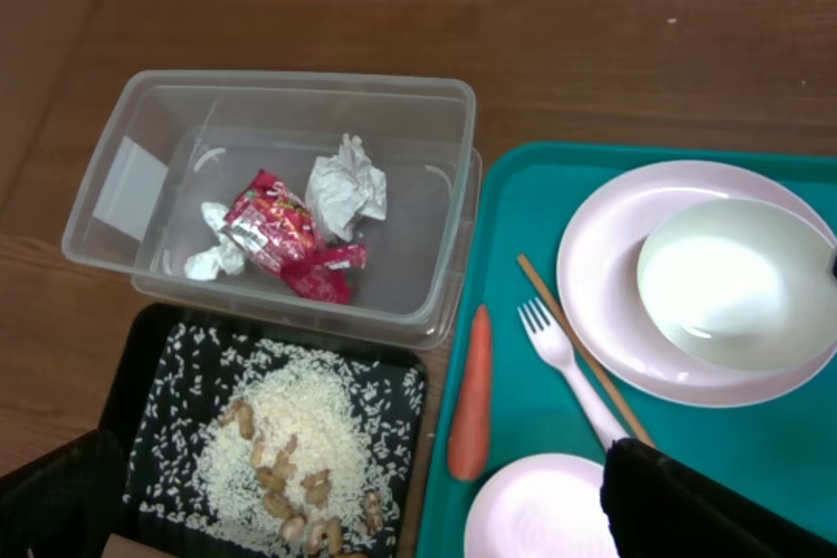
1. What's the fingertip-to-target distance if the target is the black tray at (149, 529)? (in m)
0.415 meters.
2. In which lateral direction, left or right, does the white fork sit relative to the gripper?
Right.
3. How far left or right should I steer the arm to line up with the teal tray at (775, 448)? (in m)
0.274 meters to the right.
4. Gripper needs to go left or right to reach the plate at (614, 222)?
Right.
